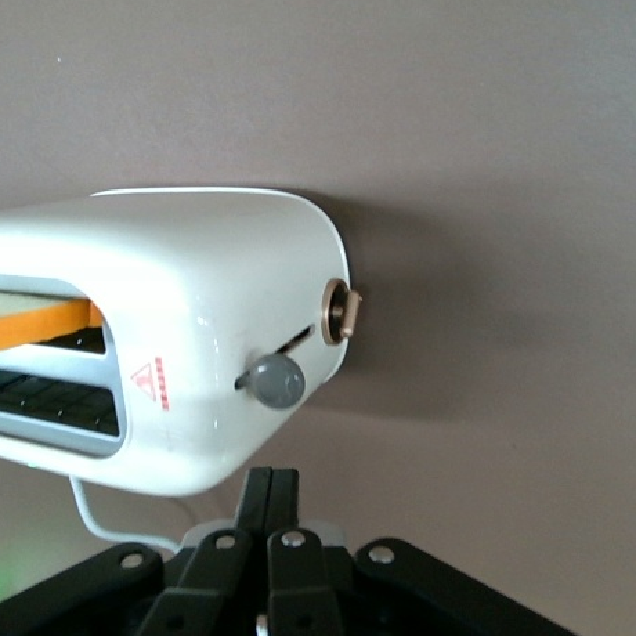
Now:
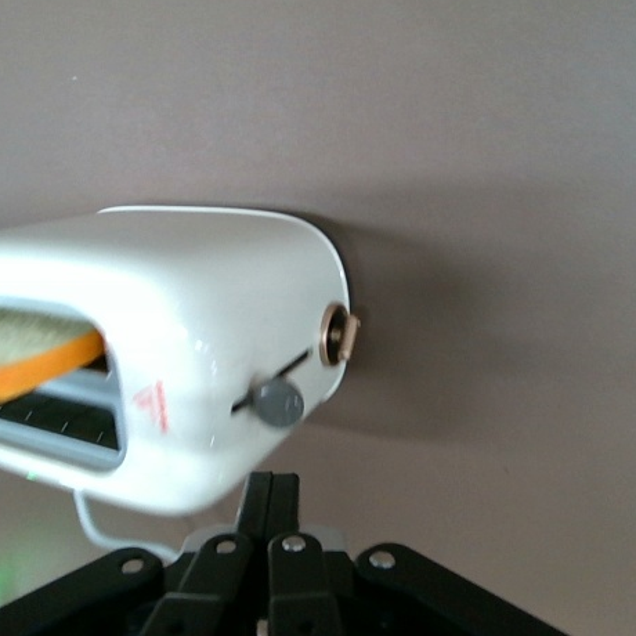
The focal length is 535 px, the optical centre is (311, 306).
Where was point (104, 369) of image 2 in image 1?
[101, 349]
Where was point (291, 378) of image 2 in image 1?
[292, 355]
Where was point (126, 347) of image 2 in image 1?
[123, 323]
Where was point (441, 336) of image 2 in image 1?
[444, 312]
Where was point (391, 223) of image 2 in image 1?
[391, 197]
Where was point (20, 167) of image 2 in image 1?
[5, 155]
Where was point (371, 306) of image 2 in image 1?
[371, 283]
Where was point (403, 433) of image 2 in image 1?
[407, 413]
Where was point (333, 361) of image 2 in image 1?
[336, 339]
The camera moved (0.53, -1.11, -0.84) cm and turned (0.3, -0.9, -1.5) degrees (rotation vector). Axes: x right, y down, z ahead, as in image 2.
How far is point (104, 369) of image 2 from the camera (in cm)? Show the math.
Match in image 1: (101, 349)
Lens distortion: small
With the camera's turn undone = (101, 349) rotated by (-0.3, 0.9, 1.5) degrees = (109, 346)
Shift in y = 346 - 369 = -23 px
Pixels from centre = 346 - 306 = 40 px
Depth = (focal length · move down - pixels from centre · move ahead) / shift = (535 · (-1.11) - 40 · (-0.84)) / (-23) = (-593.85 - (-33.6)) / (-23) = -560.25 / (-23) = 24.4 cm
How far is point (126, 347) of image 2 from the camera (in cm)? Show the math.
Match in image 1: (123, 323)
Lens distortion: small
With the camera's turn undone = (123, 323) rotated by (-0.3, 0.9, 1.5) degrees = (132, 321)
Shift in y = 321 - 347 = -26 px
Pixels from centre = 321 - 306 = 15 px
Depth = (focal length · move down - pixels from centre · move ahead) / shift = (535 · (-1.11) - 15 · (-0.84)) / (-26) = (-593.85 - (-12.6)) / (-26) = -581.25 / (-26) = 22.4 cm
